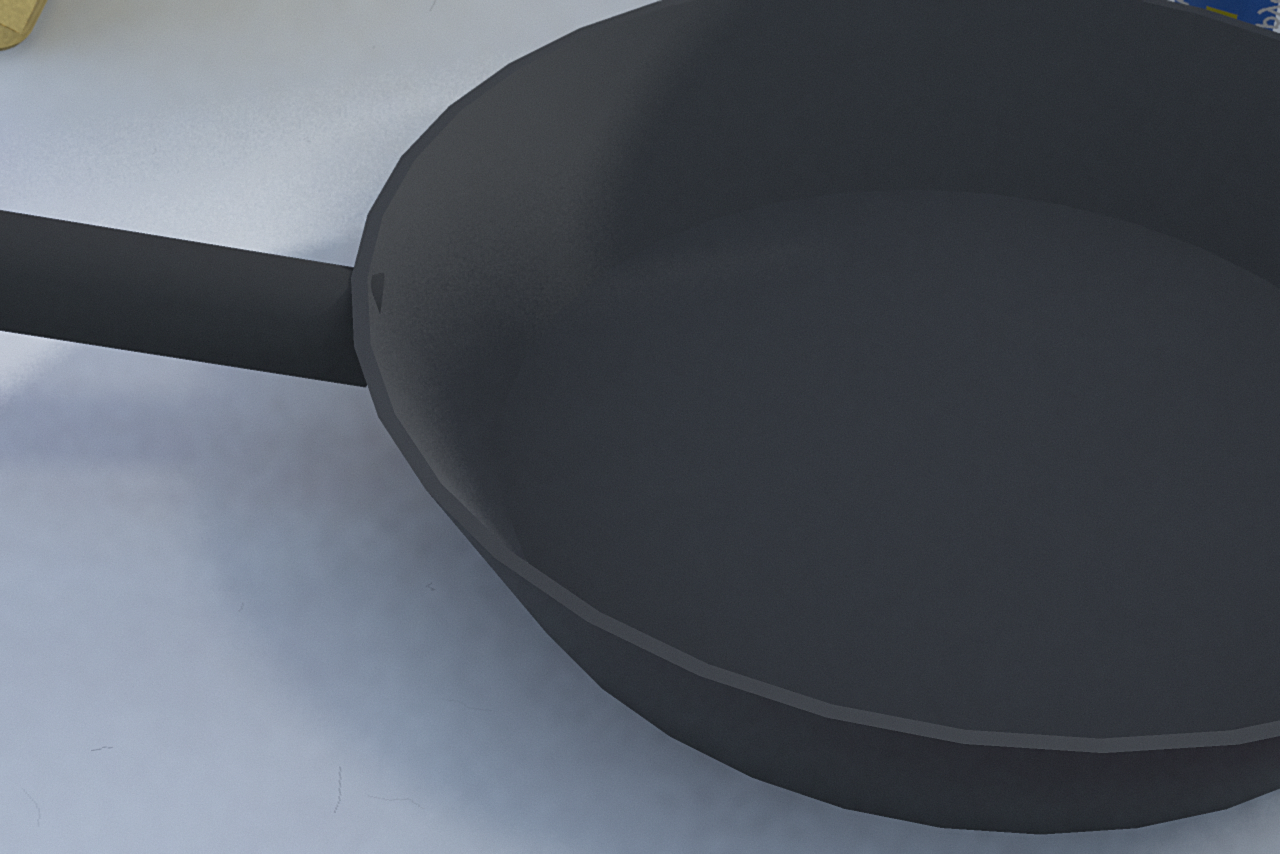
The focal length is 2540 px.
From this vantage point, how far off is the point at (x=785, y=824)?
Answer: Roughly 0.428 m
Which one is closer up, the point at (x=443, y=491) or the point at (x=835, y=331)?
Answer: The point at (x=443, y=491)
Give the 3D distance separating the point at (x=565, y=644) and the point at (x=274, y=176).
Answer: Roughly 0.181 m
Work out how far the point at (x=565, y=644) is from the camera's viewpoint.
Answer: Roughly 0.437 m
Give the 3D distance separating the point at (x=835, y=331) and the point at (x=785, y=824).
Answer: Roughly 0.135 m
